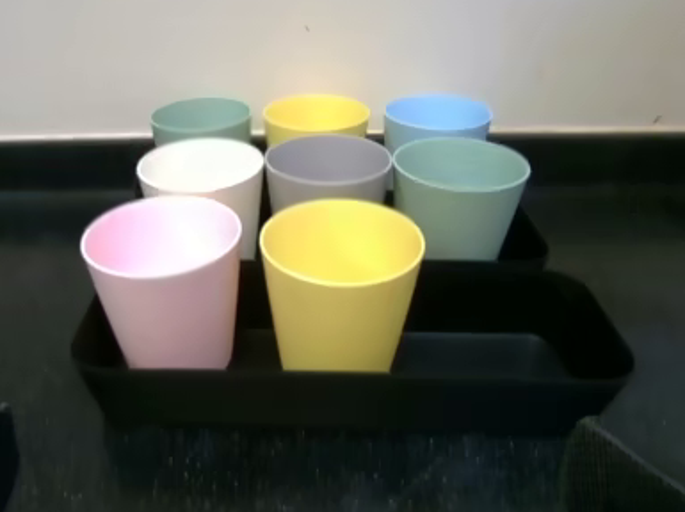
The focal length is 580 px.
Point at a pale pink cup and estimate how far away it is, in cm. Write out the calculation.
Location: (159, 246)
Endpoints: (157, 367), (161, 197)
Size in the image = √((161 - 157)² + (367 - 197)²) = 170 px
Physical size ≈ 8.5 cm
Distance from the camera = focal length × physical size / size in the image = 580 × 8.5 / 170 = 29.0 cm
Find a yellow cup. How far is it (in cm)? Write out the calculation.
Location: (340, 246)
Endpoints: (342, 200), (342, 370)
Size in the image = 370 - 200 = 170 px
Physical size ≈ 8.6 cm
Distance from the camera = focal length × physical size / size in the image = 580 × 8.6 / 170 = 29.3 cm
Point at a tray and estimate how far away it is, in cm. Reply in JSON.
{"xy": [515, 356], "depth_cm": 31.8}
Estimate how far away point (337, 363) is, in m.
0.265
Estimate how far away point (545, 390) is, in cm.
25.0
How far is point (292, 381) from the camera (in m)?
0.258
